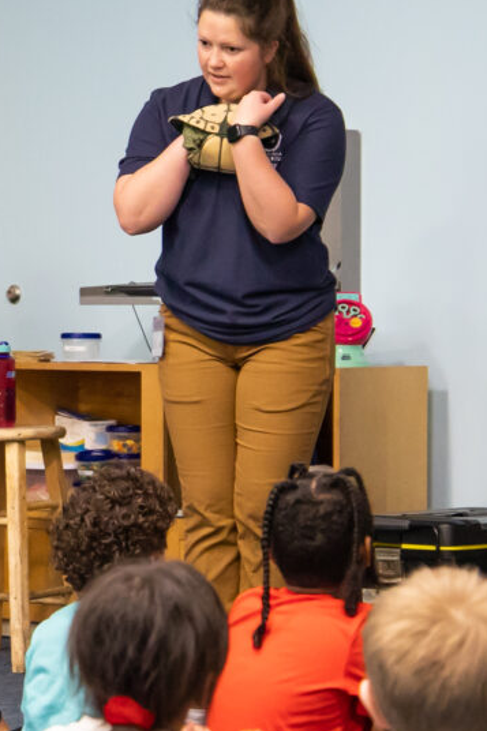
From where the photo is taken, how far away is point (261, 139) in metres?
2.70

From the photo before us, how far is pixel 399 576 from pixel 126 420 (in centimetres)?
113

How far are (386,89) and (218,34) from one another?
4.82 feet

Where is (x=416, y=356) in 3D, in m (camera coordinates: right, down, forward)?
(0.43, -0.02, 4.01)

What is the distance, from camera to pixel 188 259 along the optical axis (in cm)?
274

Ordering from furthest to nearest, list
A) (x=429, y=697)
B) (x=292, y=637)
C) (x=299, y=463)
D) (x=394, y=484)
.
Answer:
(x=394, y=484)
(x=299, y=463)
(x=292, y=637)
(x=429, y=697)

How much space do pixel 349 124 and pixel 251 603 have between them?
225 centimetres

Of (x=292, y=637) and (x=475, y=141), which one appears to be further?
(x=475, y=141)

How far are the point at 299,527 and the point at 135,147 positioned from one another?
950 millimetres

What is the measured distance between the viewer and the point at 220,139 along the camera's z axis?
8.72 ft

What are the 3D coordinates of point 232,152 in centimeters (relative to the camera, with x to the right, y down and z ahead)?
(-2, -35, 264)

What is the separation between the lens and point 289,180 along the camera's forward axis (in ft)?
8.91

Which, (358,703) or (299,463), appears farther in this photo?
(299,463)

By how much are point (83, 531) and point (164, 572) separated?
0.67 metres

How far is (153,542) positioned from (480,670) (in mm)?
919

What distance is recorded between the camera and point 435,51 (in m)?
3.98

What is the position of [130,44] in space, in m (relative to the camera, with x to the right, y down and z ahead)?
(-0.32, -0.91, 4.59)

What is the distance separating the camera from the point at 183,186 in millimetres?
2716

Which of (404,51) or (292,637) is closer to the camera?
(292,637)

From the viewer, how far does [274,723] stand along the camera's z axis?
6.47 ft

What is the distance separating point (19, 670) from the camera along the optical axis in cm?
356

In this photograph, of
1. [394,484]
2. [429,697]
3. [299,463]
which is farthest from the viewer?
[394,484]

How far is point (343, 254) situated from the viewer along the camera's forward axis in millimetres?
3977
